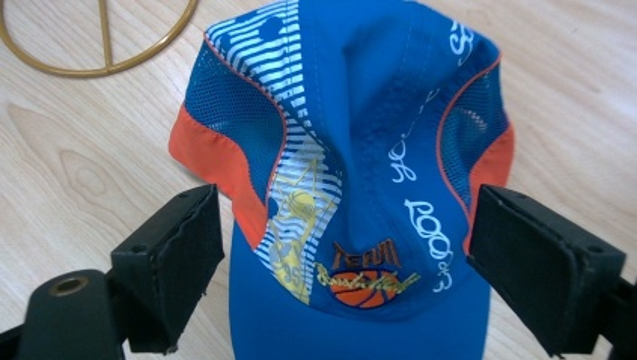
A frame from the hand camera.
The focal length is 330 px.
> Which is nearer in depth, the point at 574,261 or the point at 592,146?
Closer: the point at 574,261
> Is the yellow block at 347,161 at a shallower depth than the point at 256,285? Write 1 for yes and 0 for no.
There isn't a yellow block in this view.
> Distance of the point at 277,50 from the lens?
11.7 cm, roughly.
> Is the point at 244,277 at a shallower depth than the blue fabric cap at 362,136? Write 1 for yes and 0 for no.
0
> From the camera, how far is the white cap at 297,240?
I don't see the white cap anywhere in the frame.
